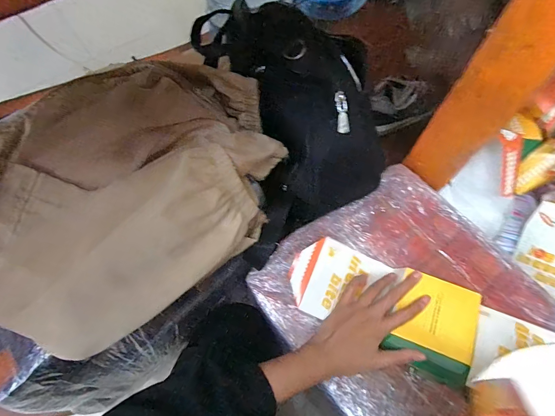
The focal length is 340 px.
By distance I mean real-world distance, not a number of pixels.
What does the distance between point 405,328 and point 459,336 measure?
2.37 inches

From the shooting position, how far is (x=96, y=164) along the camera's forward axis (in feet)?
1.055

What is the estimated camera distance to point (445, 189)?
0.680m

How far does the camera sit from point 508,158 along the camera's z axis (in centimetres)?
55.5

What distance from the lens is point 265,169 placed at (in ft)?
1.407

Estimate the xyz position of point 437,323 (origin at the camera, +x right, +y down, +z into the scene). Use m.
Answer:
(0.189, 0.138, 0.413)

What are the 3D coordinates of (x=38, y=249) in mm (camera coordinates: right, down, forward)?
(-221, 38, 300)

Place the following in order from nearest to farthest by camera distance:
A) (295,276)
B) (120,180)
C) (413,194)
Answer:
1. (120,180)
2. (295,276)
3. (413,194)

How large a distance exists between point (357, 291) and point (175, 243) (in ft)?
0.822

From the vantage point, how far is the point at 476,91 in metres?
0.436

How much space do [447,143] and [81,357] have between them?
1.779ft

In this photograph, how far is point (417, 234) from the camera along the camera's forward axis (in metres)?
0.517

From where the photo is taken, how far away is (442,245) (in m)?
0.512

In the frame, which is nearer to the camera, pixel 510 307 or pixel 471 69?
pixel 471 69

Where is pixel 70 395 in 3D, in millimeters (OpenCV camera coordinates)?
(-254, 230, 399)

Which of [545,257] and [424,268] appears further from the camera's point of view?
[545,257]

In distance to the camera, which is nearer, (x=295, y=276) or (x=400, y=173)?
(x=295, y=276)

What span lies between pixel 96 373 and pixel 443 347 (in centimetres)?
42.5

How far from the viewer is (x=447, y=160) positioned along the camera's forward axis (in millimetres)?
534

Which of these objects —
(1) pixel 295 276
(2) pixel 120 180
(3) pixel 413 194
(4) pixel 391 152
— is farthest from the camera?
(4) pixel 391 152

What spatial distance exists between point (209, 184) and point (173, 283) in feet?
0.358

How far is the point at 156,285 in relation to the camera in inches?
13.16

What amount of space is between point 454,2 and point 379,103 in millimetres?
273
